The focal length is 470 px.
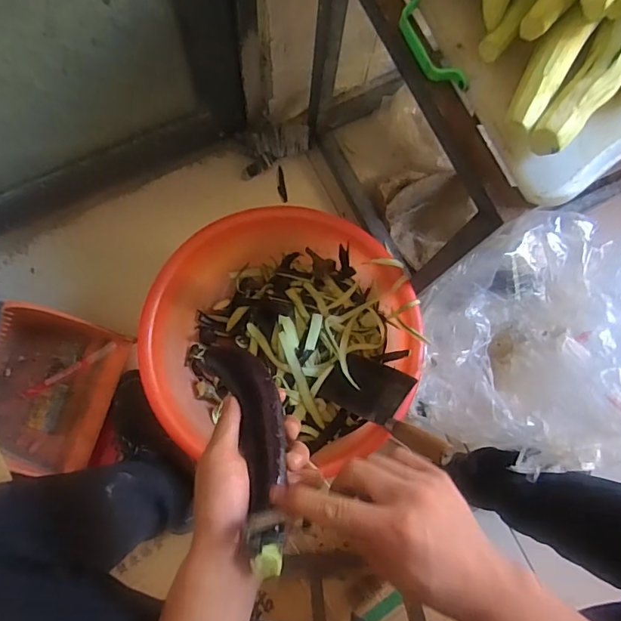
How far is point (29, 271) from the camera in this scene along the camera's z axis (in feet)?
2.89

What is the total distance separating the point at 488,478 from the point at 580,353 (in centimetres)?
27.9

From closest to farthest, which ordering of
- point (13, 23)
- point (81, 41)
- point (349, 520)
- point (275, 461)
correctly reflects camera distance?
point (349, 520)
point (275, 461)
point (13, 23)
point (81, 41)

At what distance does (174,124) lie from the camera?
85.0 cm

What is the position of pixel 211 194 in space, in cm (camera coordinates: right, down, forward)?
(-19.3, -22.2, 95.0)

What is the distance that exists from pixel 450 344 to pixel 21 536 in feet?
2.17

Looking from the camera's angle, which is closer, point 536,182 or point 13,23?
point 536,182

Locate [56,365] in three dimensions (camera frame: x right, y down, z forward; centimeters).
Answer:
(-44.6, 10.1, 81.5)

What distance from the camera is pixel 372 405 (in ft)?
2.30

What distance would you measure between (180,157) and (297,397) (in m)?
0.51

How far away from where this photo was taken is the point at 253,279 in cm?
86.9

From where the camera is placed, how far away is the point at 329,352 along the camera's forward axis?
0.78 m

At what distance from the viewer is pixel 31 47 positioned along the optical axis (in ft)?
1.94

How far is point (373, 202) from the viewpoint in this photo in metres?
0.89

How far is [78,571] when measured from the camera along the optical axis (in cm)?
36.7

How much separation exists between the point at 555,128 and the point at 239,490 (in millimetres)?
435

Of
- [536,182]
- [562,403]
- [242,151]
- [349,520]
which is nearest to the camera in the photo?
[349,520]

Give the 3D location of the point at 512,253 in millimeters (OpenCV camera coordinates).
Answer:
(308, -82, 725)

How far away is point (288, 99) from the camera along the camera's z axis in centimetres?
90.1

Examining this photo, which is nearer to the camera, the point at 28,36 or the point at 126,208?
the point at 28,36

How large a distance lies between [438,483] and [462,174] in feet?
1.14

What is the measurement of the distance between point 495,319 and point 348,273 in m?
0.30
